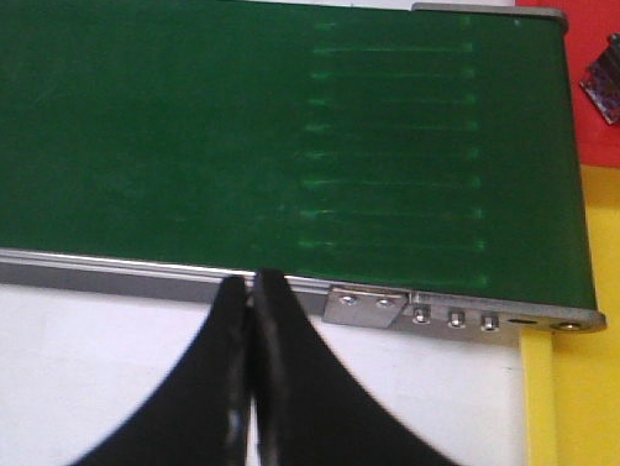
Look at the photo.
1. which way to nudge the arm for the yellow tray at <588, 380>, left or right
right
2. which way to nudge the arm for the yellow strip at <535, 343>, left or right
right
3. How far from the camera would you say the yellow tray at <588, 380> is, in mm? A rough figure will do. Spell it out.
three hundred three millimetres
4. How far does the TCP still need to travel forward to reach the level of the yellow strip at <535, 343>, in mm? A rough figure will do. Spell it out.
one hundred forty millimetres
